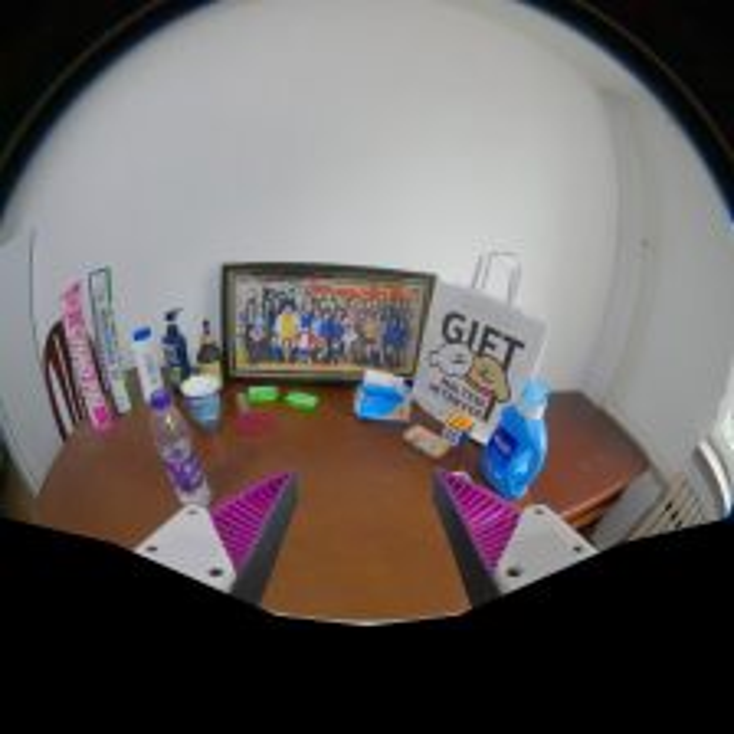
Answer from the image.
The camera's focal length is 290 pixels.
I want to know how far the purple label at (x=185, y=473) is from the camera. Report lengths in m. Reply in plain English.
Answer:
The distance from the camera to the purple label at (x=185, y=473) is 0.354 meters.
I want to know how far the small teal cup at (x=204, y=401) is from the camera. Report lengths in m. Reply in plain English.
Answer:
The distance from the camera to the small teal cup at (x=204, y=401) is 0.540 meters.
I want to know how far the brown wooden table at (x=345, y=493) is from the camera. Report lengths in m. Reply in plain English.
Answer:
The distance from the camera to the brown wooden table at (x=345, y=493) is 0.504 meters.
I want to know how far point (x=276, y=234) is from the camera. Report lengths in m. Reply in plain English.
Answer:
The distance from the camera to point (x=276, y=234) is 0.712 meters.
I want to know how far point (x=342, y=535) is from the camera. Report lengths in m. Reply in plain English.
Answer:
The distance from the camera to point (x=342, y=535) is 0.417 meters.
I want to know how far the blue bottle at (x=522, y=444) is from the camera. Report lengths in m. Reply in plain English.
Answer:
The distance from the camera to the blue bottle at (x=522, y=444) is 0.476 meters.
